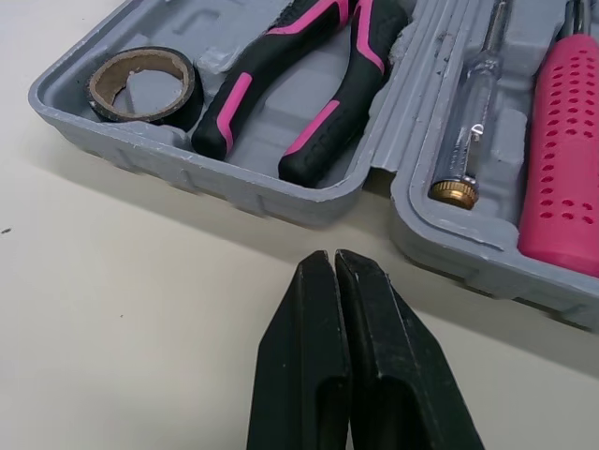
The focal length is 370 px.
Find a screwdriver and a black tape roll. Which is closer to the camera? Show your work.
Screwdriver: pixel (464, 145), depth ≈ 11.8 cm
Black tape roll: pixel (109, 80), depth ≈ 14.0 cm
Comparison: 11.8 < 14.0
Closer to the camera: screwdriver
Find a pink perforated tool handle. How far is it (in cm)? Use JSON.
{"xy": [560, 215], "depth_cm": 9.7}
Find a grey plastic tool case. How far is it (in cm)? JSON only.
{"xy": [466, 244], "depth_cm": 9.3}
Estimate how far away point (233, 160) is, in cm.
12.9
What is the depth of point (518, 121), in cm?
12.3
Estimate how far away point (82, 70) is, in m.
0.14
